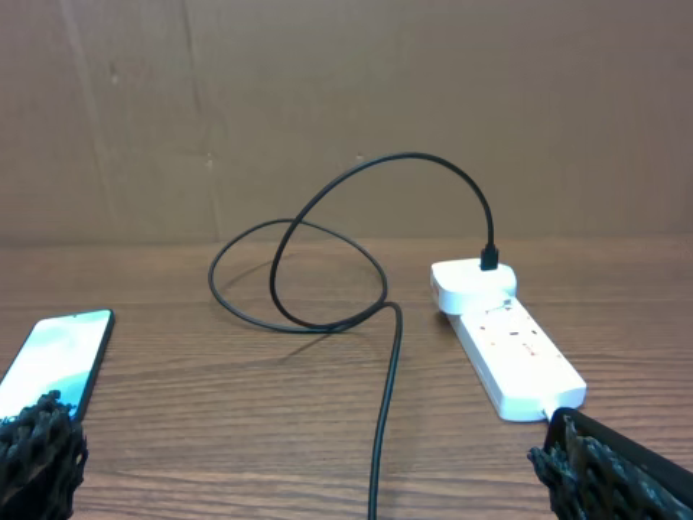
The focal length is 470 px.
Which of the surface at (85,337) and the surface at (527,467) is at the front, depth-wise? Reply in plain English.

Should be the surface at (527,467).

the depth at the surface at (204,305), in centimeters? Reply in plain English.

Roughly 48.8 cm from the viewpoint.

How far away from the viewer does the surface at (526,379) sit, in centimeters? Reply in plain English.

34.4 cm from the camera.

Where along the depth axis is the surface at (565,445), counting from the camera, in centimeters? Reply in plain English.

9.1 cm, roughly.

Compare the depth of the surface at (169,306) and the surface at (267,493); which is closer to the camera? Reply in plain English.

It looks like the surface at (267,493) is nearer.

So how far is the surface at (565,445) from the surface at (526,379), in centimeters? Reply in plain English.

I'd say 27.2 cm.

Tell me how far it is between the surface at (527,467) and the surface at (267,493). Answer in centimeters. Reply in plain English.

That's roughly 16.5 cm.

